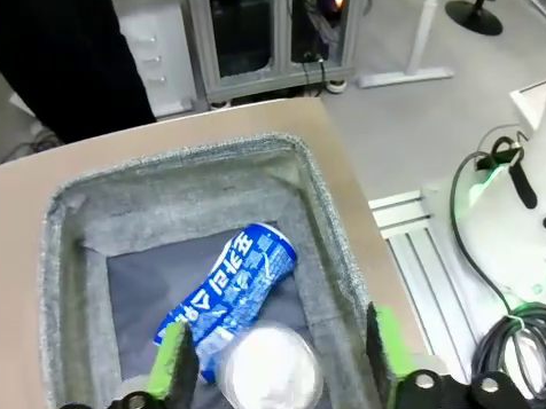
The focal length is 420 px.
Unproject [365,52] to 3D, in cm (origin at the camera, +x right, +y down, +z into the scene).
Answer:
(44.0, -72.7, 186.0)

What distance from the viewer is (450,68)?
6.010 ft

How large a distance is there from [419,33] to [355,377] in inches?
60.46

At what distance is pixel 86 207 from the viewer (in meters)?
0.341

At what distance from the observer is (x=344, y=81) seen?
1.690 m

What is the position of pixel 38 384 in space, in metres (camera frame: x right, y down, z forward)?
(-0.205, 0.156, 0.299)

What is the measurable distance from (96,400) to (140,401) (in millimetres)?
241

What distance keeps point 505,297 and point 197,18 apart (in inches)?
46.34

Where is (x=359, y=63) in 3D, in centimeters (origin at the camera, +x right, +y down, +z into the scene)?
(39.8, -64.8, 181.0)

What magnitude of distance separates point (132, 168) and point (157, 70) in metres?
1.253

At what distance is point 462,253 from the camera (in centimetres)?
51.3

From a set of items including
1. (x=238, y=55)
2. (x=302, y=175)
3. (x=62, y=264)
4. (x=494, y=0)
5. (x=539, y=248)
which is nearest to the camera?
(x=62, y=264)

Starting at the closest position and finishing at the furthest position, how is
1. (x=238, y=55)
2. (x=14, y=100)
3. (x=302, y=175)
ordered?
1. (x=302, y=175)
2. (x=238, y=55)
3. (x=14, y=100)

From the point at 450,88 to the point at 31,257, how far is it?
1.832 metres

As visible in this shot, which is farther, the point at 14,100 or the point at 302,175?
the point at 14,100

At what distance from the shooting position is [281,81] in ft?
5.265

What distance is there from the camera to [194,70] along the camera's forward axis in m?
1.520

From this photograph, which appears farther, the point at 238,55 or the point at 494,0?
the point at 494,0

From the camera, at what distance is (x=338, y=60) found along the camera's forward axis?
1.602 metres

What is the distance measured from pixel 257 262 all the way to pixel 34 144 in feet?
5.207

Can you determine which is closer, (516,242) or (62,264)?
(62,264)

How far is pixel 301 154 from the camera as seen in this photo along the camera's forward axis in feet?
1.102

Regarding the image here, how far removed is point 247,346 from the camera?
0.196m
